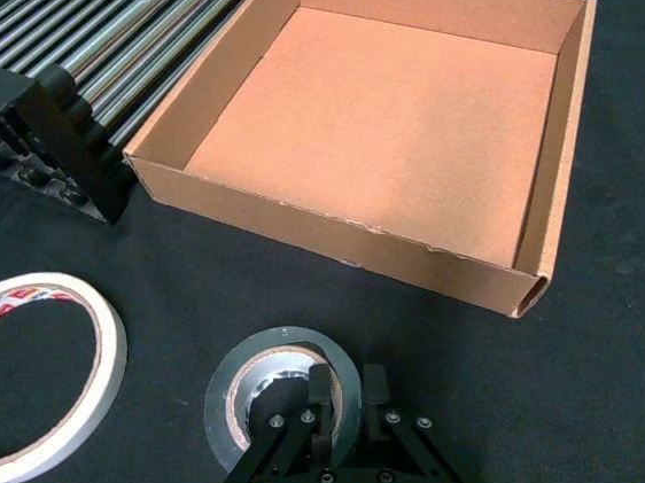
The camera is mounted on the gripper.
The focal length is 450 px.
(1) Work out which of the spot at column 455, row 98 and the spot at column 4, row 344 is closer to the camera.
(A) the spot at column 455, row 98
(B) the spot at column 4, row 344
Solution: B
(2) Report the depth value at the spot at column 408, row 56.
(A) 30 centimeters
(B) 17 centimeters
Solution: A
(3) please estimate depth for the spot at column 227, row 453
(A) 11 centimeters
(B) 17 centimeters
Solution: B
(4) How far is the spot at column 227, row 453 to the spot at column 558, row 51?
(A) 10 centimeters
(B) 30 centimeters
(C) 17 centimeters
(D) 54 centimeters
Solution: B
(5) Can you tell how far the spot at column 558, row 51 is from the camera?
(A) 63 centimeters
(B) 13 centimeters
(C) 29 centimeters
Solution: C
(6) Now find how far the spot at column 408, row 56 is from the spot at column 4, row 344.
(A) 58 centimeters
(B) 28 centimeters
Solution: B
